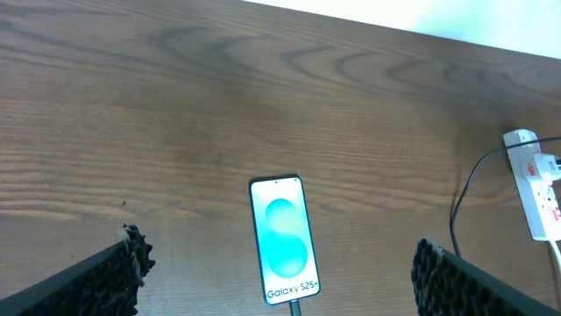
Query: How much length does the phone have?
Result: 15.7 centimeters
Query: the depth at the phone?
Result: 38.0 centimeters
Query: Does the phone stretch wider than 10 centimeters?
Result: no
